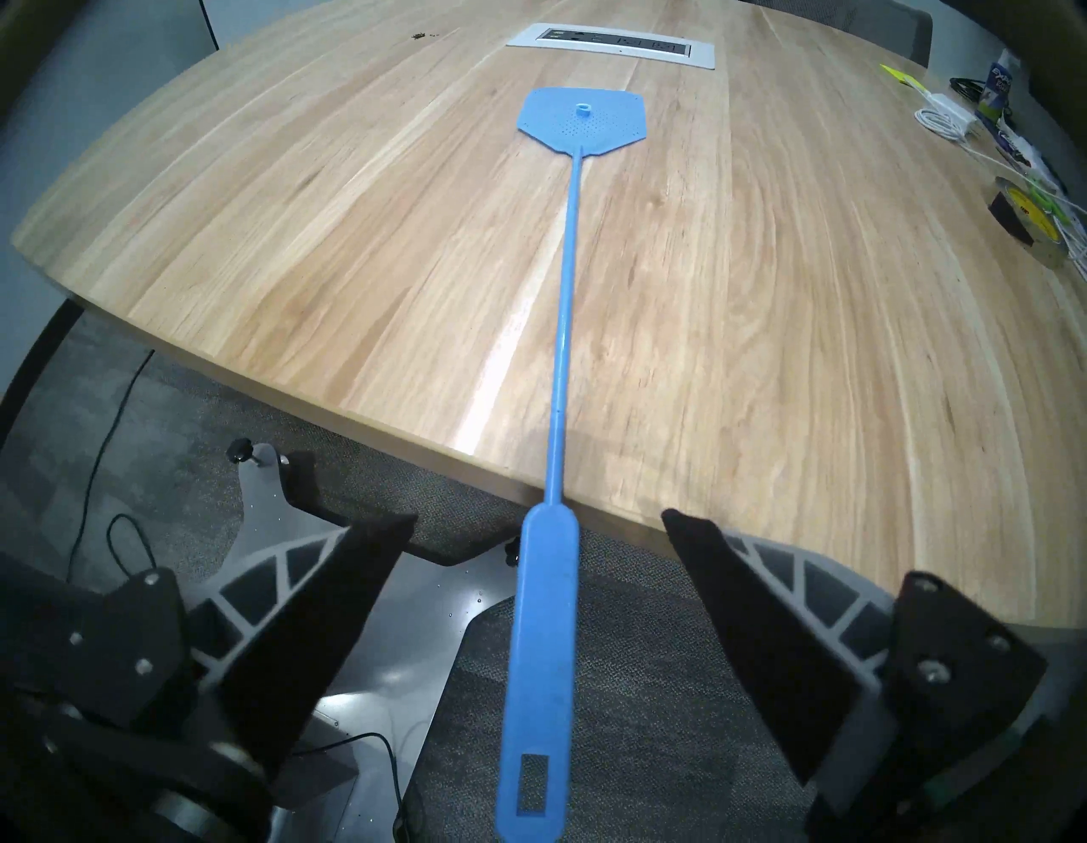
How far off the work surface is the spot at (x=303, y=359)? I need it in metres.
0.000 metres
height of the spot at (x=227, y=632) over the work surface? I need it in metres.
0.090 metres
